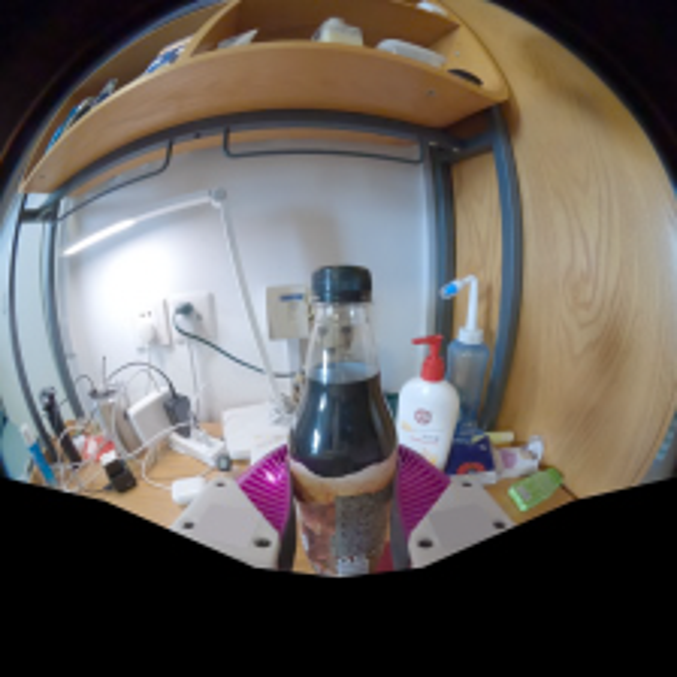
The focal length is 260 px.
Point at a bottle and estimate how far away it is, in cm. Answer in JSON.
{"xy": [343, 436], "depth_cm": 9.2}
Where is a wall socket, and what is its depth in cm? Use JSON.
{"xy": [204, 321], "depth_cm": 42.2}
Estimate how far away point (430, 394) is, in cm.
28.6
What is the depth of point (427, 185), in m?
0.447
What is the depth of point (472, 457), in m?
0.312
